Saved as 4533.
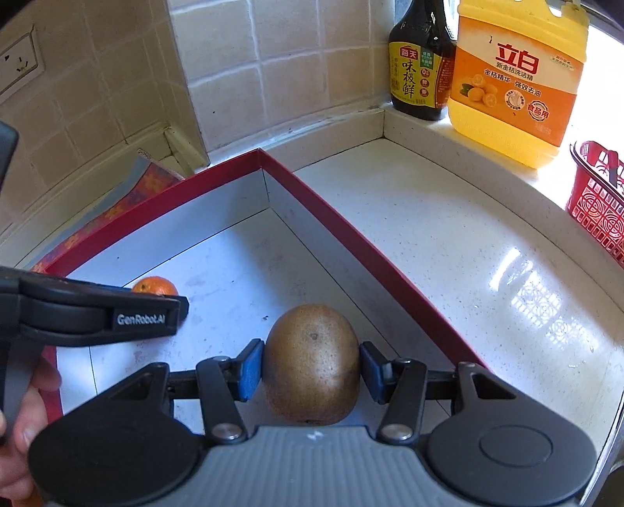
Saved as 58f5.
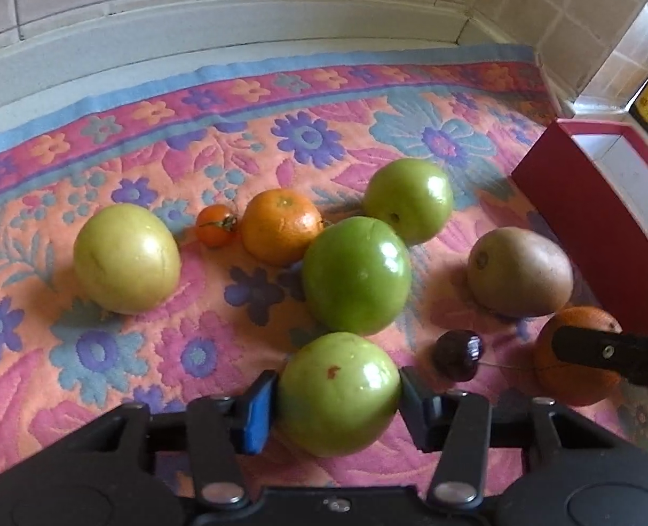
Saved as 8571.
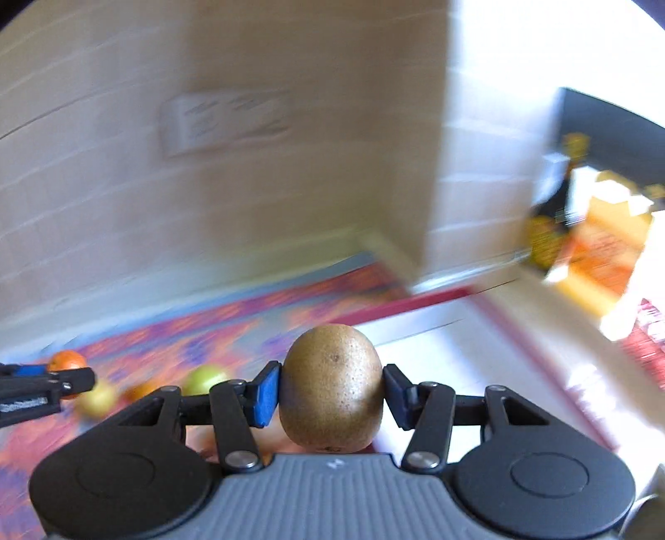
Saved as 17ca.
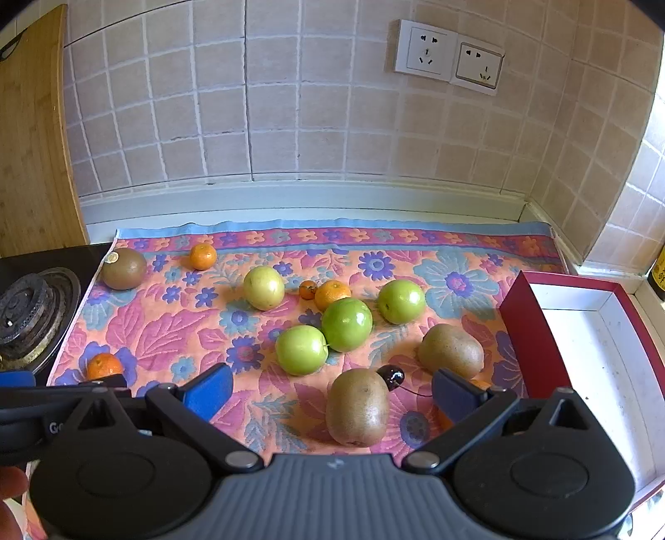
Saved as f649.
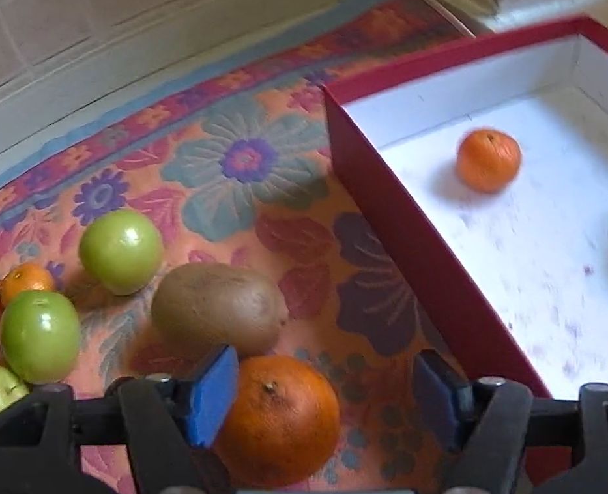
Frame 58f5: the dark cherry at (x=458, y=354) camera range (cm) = 18.2
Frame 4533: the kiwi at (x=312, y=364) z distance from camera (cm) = 11.7
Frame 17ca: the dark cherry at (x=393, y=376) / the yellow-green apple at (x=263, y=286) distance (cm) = 15.9
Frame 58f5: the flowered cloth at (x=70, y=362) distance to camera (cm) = 14.8
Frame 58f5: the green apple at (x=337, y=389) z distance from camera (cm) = 12.3
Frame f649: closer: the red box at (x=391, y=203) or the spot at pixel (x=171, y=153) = red box at (x=391, y=203)
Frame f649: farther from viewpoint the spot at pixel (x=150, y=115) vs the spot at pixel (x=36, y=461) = spot at pixel (x=150, y=115)
